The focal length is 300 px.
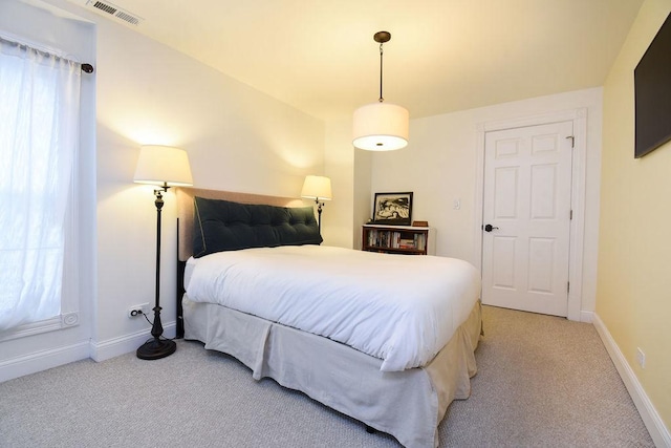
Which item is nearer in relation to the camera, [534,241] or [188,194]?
[188,194]

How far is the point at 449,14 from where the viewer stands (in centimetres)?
194

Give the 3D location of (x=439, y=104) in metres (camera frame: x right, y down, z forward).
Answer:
(1.21, -1.39, 3.47)

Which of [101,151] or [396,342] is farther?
[101,151]

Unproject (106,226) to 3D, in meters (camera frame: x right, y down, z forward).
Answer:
(-1.61, 0.01, 2.09)

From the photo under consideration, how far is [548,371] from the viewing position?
6.58ft

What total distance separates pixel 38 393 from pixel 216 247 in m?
1.29

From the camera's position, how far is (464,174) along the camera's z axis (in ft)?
12.0

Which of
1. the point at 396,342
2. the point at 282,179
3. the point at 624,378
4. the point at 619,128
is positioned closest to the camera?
the point at 396,342

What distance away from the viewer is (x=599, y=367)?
207 cm

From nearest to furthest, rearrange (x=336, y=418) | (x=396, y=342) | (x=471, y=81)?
1. (x=396, y=342)
2. (x=336, y=418)
3. (x=471, y=81)

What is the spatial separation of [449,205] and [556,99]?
152cm

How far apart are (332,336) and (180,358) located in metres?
1.31

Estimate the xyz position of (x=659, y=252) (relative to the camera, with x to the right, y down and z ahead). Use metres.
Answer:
(1.62, 0.14, 1.49)

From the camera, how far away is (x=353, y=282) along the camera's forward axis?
5.12ft

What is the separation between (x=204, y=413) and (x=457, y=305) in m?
1.45

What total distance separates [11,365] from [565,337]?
4054 mm

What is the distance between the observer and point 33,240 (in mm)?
1854

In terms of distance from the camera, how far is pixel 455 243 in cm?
372

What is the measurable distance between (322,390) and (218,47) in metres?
2.62

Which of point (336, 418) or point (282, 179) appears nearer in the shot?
point (336, 418)

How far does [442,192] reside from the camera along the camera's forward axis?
3803mm

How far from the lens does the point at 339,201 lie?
410 centimetres
